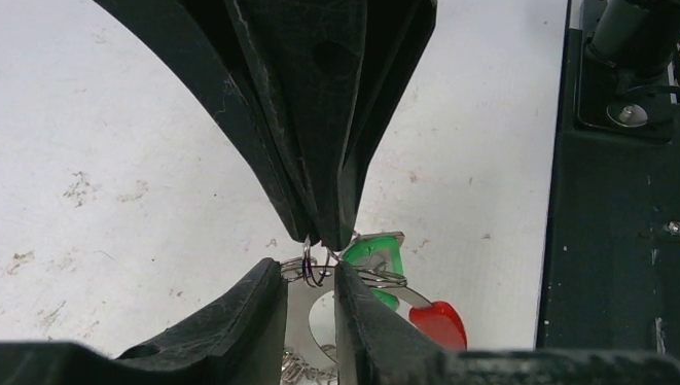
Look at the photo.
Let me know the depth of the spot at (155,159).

~36.6 cm.

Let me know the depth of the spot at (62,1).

~52.6 cm.

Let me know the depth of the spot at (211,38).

~8.5 cm.

